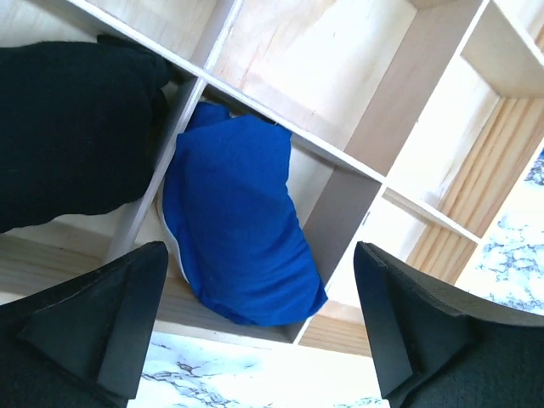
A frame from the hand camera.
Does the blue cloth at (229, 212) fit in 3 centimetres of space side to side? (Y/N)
N

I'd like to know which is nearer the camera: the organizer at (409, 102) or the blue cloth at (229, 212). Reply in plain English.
I'd say the blue cloth.

